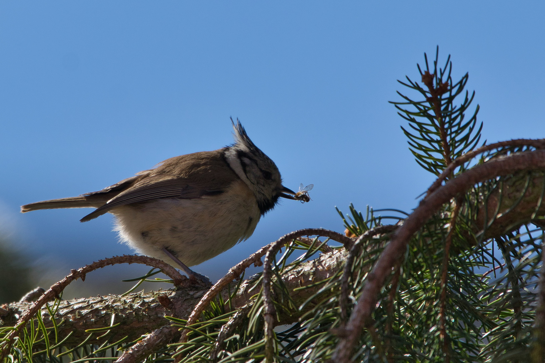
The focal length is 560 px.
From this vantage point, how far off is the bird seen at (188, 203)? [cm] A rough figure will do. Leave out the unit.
22
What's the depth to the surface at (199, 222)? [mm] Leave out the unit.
219
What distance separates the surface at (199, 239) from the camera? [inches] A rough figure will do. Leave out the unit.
9
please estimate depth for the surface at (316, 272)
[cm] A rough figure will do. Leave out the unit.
14
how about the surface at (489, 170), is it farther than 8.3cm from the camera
Yes
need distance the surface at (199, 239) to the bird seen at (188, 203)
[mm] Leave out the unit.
16
